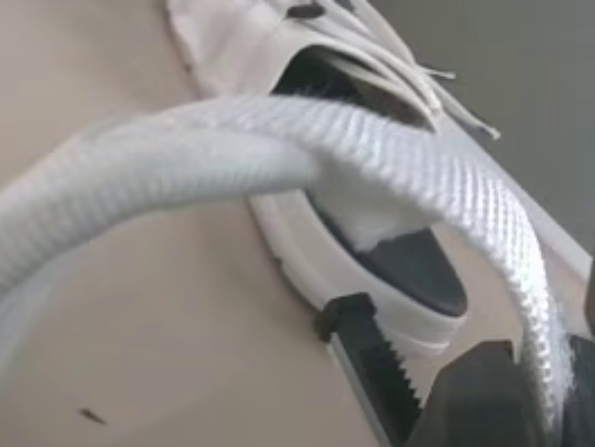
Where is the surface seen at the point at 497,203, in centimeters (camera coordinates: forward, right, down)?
(7.6, 1.7, -0.2)

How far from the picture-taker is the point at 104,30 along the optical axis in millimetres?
423

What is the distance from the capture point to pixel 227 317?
298 millimetres

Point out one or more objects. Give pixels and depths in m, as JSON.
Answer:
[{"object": "white strap", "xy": [182, 165], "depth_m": 0.066}]

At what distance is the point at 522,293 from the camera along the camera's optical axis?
0.078 metres

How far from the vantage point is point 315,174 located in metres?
0.072

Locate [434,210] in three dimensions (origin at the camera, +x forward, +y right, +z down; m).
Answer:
(0.073, 0.011, -0.001)

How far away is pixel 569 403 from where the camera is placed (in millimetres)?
75

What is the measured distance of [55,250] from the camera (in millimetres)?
65

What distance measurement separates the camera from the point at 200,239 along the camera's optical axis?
12.96 inches

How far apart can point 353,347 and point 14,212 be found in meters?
0.114

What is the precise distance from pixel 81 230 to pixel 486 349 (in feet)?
0.127

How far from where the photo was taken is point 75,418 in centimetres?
22.2

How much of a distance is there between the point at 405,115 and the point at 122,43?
5.11 inches
